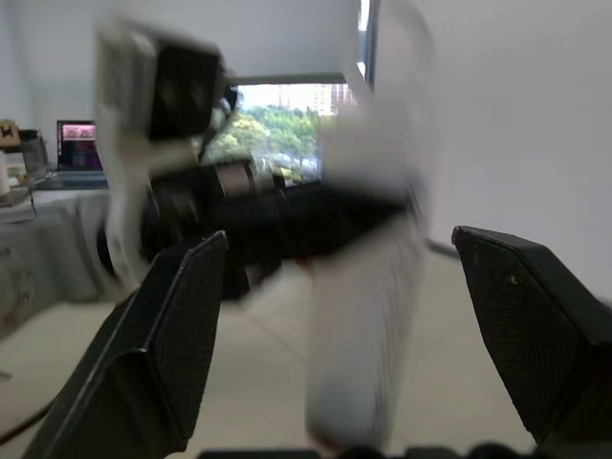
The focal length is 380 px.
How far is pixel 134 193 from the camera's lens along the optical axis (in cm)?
15.1

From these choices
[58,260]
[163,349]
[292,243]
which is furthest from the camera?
[58,260]

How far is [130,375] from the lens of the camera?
0.198 ft

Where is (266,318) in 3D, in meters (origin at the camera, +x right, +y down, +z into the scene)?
(-0.044, 0.114, 0.472)

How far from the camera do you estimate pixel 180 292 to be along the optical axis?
7.0 cm

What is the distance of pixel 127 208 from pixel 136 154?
0.073ft

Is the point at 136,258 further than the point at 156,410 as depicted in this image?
Yes

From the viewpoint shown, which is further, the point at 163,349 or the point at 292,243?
the point at 292,243

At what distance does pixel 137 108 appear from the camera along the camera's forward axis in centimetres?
14.2

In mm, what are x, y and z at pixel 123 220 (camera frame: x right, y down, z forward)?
(-71, -3, 150)

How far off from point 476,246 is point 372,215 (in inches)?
1.62

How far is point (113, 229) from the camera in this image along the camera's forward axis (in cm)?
15.1

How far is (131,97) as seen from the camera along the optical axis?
5.51 inches

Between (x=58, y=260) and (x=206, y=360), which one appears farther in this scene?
(x=58, y=260)

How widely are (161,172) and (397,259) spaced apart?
0.101 meters

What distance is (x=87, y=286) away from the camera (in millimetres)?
175

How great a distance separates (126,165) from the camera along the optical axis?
149mm

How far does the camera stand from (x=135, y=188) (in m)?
0.151

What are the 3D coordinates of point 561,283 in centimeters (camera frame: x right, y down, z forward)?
(4.8, 1.0, 6.9)

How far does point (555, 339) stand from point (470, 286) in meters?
0.028

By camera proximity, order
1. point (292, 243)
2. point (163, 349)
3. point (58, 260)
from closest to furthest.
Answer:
point (163, 349) → point (292, 243) → point (58, 260)

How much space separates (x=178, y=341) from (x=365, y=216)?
0.077 meters

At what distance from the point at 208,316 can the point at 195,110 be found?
10.4 cm
